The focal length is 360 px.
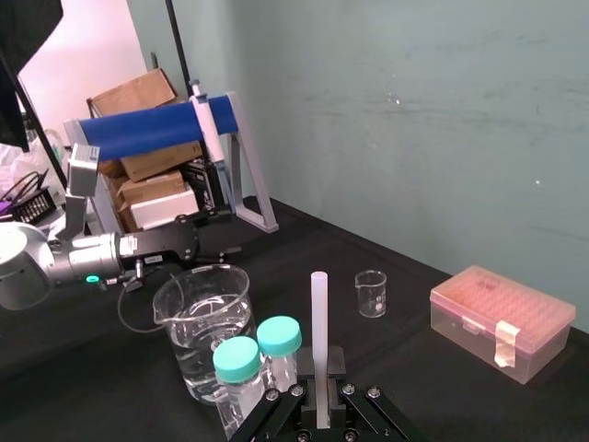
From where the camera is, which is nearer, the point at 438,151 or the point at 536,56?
the point at 536,56

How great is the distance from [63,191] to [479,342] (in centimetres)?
142.3

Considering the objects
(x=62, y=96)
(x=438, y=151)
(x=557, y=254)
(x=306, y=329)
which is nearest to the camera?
(x=306, y=329)

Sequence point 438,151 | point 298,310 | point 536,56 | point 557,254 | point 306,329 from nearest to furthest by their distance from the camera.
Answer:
point 306,329 → point 298,310 → point 536,56 → point 557,254 → point 438,151

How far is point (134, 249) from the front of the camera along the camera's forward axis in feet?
1.479

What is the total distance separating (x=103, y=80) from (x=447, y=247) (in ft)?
7.816

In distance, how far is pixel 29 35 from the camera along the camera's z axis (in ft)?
3.403

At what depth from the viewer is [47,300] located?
60.4 cm

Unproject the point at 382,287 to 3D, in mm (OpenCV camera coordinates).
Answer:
(104, 76, 449)

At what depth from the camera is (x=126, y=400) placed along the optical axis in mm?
389

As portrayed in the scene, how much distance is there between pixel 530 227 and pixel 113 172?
205.2cm

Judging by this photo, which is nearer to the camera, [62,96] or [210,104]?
[210,104]

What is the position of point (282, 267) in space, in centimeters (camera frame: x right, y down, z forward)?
(-2.7, 6.8, 60.9)

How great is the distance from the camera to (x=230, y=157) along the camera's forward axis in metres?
0.769

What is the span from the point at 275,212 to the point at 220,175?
0.660ft

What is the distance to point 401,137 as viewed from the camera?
0.858m

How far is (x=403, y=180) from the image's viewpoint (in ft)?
2.955

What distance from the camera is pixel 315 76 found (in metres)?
1.034

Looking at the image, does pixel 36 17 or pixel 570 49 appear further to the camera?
pixel 36 17

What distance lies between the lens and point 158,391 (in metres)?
0.393

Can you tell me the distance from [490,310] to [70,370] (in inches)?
19.40

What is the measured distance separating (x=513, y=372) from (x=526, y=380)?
0.013 m

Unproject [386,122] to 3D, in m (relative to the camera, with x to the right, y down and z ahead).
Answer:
(0.214, -0.253, 0.879)
